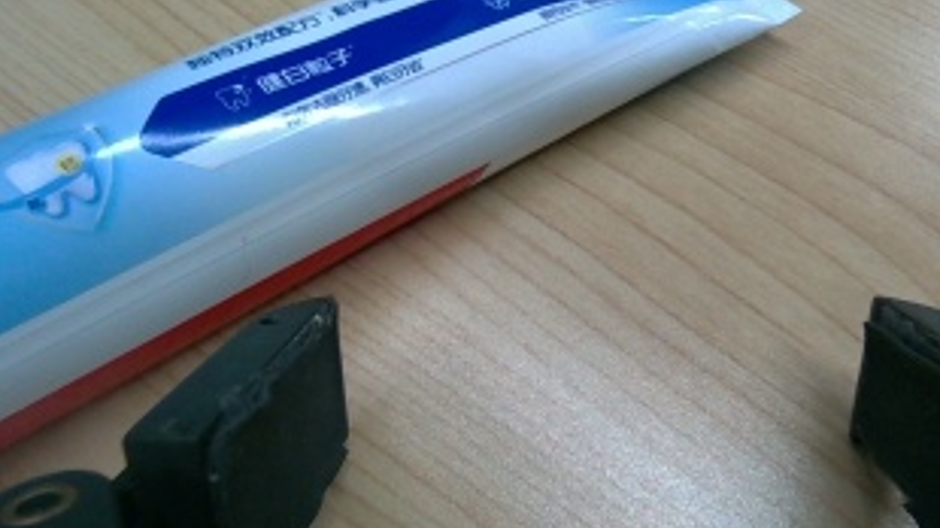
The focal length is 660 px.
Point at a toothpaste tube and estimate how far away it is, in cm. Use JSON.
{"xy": [101, 232], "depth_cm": 8.9}
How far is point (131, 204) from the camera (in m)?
0.090
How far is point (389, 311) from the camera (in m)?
0.115
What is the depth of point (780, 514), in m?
0.098
